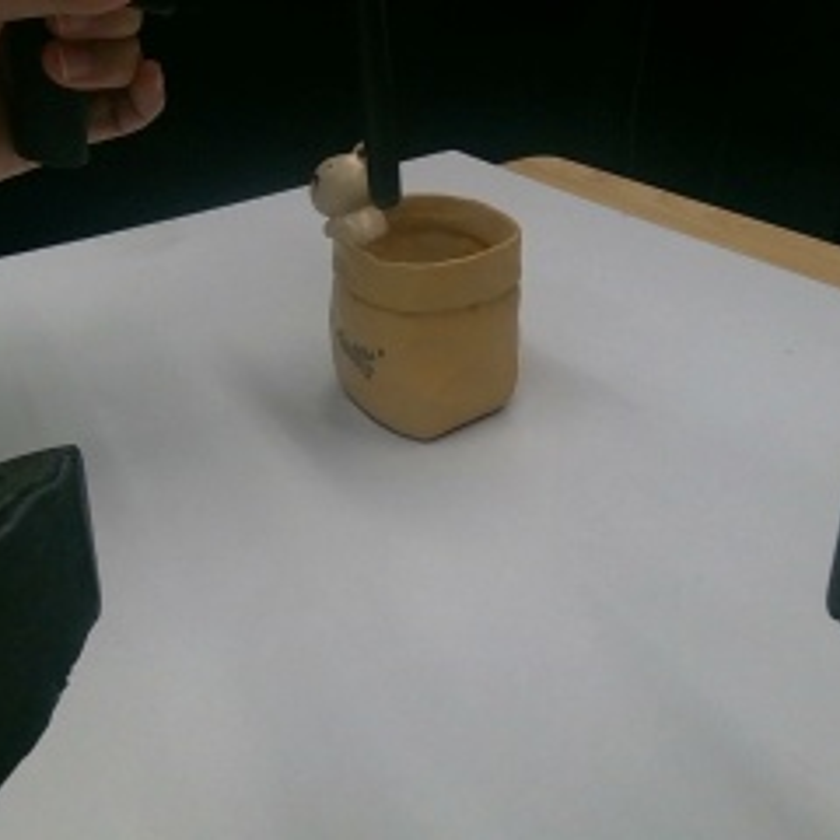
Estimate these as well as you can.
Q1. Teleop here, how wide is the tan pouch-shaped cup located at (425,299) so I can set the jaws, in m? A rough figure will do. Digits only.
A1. 0.07

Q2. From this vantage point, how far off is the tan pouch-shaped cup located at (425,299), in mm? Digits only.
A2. 275

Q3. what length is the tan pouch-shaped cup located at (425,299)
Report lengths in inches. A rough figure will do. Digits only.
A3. 4

